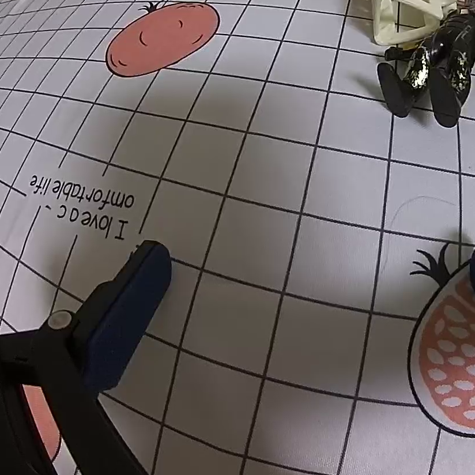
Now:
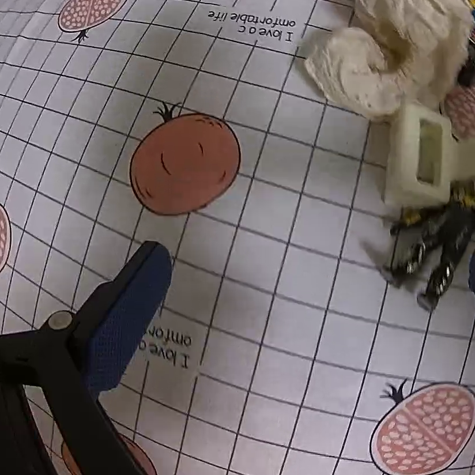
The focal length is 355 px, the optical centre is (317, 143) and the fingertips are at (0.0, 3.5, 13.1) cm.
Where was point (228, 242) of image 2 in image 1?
[197, 87]
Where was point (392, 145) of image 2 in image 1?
out of view
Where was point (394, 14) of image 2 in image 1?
out of view
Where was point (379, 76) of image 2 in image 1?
out of view
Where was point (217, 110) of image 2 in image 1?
out of view
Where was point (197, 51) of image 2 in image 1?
out of view
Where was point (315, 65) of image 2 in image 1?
out of view
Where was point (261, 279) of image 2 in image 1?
[232, 116]
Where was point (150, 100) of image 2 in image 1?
[137, 3]
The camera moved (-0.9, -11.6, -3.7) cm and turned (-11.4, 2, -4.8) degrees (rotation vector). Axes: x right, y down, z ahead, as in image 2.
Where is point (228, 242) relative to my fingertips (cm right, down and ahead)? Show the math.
Match in image 1: (197, 87)
Lens distortion: small
Corrected for the turn = (197, 87) rotated by (11.4, -2, 4.8) degrees = (184, -1)
Parallax in y = -1 - 242 = -243 px
Pixels from centre = -1 - 143 = -144 px
Depth = (focal length * move down - pixels from centre * move ahead) / parallax = (355 * (-11.6) - (-144) * (-3.7)) / (-243) = (-4118 - 532.8) / (-243) = -4650.8 / (-243) = 19.1 cm
Right of the camera ≈ -5.1 cm
Down from the camera ≈ 5.7 cm
From the fingertips = (right, down, depth) - fingertips = (-5.1, 5.7, 19.1) - (0.0, 3.5, 13.1) = (-5.1, 2.2, 6.0) cm
Is that point where the fingertips would close? no
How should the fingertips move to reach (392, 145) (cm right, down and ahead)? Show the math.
Match in image 1: out of view, so can't triangulate
Estimated depth ≈ 18.4 cm
Right of the camera = (x - centre x) * depth / focal length = (392 - 317) * 18.4 / 355 = 3.9 cm
Down from the camera = (y - centre y) * depth / focal length = (145 - 143) * 18.4 / 355 = 0.1 cm
From the fingertips = (right, down, depth) - fingertips = (3.9, 0.1, 18.4) - (0.0, 3.5, 13.1) = (3.9, -3.4, 5.3) cm
Is that point where the fingertips would close? no
